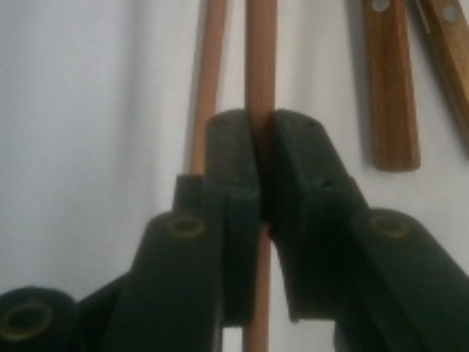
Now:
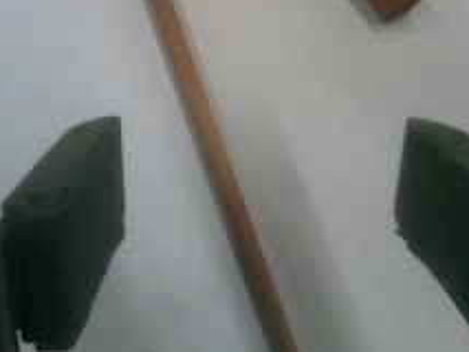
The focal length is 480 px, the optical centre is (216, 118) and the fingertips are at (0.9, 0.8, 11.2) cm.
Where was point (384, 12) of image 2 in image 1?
[378, 161]
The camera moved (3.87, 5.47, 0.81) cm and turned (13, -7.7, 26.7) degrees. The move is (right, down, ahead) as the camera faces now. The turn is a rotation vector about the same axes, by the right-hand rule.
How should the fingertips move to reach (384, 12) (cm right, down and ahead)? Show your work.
In image 1: (378, 161)
Lens distortion: small
With the camera's turn undone = (378, 161) rotated by (-13, 7.7, -26.7) degrees = (486, 175)
Shift in y = 175 - 12 = 163 px
Pixels from centre = 175 - 118 = 57 px
Depth = (focal length * move down - pixels from centre * move ahead) / shift = (480 * 5.47 - 57 * 0.81) / 163 = (2625.6 - 46.17) / 163 = 2579.43 / 163 = 15.8 cm
Right of the camera = (x - centre x) * depth / focal length = (384 - 216) * 15.8 / 480 = 5.5 cm
Down from the camera = (y - centre y) * depth / focal length = (12 - 118) * 15.8 / 480 = -3.5 cm
Offset = (right, down, depth) - fingertips = (5.5, -3.5, 15.8) - (0.9, 0.8, 11.2) = (4.6, -4.3, 4.6) cm
Between the fingers? no
